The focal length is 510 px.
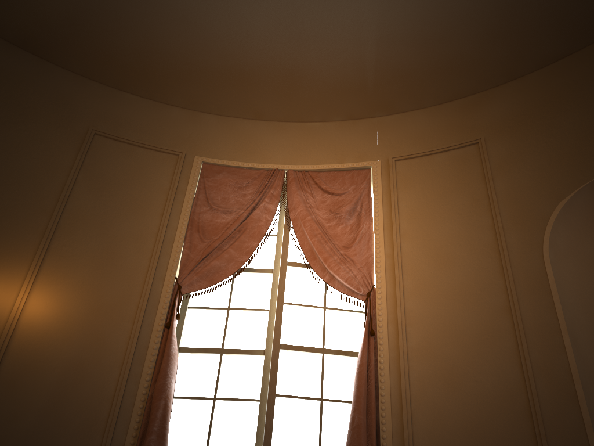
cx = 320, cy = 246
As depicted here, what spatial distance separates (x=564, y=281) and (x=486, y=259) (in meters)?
0.46

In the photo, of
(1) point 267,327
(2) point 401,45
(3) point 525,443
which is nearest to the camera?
(3) point 525,443

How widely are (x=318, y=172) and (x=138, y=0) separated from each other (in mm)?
1700

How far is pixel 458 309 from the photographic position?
3.07 metres

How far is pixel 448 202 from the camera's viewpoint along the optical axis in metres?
3.53

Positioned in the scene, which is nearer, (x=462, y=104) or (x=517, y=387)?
(x=517, y=387)

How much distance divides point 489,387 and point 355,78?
242cm

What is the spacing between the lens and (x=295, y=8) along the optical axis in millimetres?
3471

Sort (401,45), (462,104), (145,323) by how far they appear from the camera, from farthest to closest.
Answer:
(462,104) > (401,45) > (145,323)

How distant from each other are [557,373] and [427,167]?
172cm

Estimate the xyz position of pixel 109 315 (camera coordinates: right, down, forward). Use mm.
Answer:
(-1278, 412, 3109)

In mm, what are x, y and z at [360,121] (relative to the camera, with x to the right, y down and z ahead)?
(327, -1032, 4227)

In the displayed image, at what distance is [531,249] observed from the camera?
308 cm

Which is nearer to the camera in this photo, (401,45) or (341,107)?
(401,45)

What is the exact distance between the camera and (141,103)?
4098 millimetres

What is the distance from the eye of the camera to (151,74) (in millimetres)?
3946

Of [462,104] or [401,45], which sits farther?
[462,104]

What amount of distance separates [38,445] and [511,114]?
3.61 meters

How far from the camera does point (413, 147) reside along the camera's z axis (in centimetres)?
392

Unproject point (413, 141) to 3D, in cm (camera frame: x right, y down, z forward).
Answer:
(71, -80, 395)

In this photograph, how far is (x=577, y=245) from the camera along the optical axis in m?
3.22

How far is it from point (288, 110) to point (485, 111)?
1.53 meters

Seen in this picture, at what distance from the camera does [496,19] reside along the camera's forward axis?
3.48 meters
